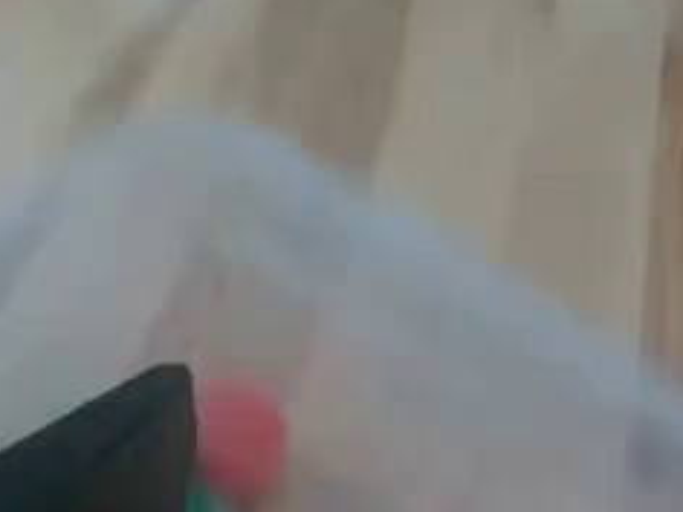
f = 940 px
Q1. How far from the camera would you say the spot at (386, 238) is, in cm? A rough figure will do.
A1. 28cm

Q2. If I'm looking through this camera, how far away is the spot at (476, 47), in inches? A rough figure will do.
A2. 14in

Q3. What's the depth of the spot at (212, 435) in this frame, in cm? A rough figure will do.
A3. 21cm

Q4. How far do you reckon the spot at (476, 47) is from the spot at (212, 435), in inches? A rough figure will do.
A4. 8in

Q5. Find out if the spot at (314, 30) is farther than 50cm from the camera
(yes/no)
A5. No

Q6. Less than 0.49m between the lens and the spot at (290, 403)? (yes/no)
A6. Yes

